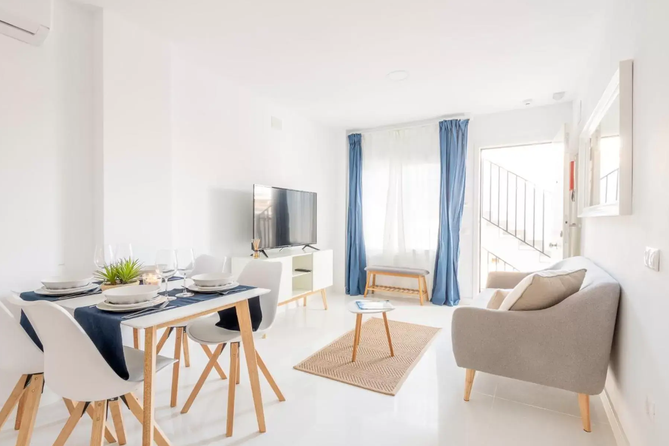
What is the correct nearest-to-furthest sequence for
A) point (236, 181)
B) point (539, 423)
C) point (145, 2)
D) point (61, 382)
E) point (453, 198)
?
1. point (61, 382)
2. point (539, 423)
3. point (145, 2)
4. point (236, 181)
5. point (453, 198)

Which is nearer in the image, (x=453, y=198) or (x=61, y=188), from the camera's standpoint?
(x=61, y=188)

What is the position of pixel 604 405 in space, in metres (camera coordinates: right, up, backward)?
(1.70, -1.15, -2.18)

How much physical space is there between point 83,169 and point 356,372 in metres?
2.44

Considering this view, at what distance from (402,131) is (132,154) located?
3.73 m

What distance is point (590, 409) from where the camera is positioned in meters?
2.17

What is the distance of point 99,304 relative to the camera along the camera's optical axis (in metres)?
1.51

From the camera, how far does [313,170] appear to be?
16.8 feet

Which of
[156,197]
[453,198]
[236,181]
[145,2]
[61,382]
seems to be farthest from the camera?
[453,198]

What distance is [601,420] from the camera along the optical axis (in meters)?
2.04

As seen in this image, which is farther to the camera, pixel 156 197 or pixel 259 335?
pixel 156 197

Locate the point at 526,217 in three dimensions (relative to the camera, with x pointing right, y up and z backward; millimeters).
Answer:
(3338, 89, -6120)

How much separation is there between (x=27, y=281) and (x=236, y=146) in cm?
224

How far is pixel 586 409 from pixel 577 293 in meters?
0.63

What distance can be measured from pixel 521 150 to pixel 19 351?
7294 mm

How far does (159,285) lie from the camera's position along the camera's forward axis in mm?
1744

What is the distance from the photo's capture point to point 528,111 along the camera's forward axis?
453cm

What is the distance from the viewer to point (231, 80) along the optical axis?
11.9 feet

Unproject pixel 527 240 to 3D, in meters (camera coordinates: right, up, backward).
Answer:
(3.32, -0.31, -6.05)

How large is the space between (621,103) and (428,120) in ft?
10.9

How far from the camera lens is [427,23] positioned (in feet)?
8.47

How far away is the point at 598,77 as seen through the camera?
8.78 feet

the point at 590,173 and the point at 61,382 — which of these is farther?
the point at 590,173
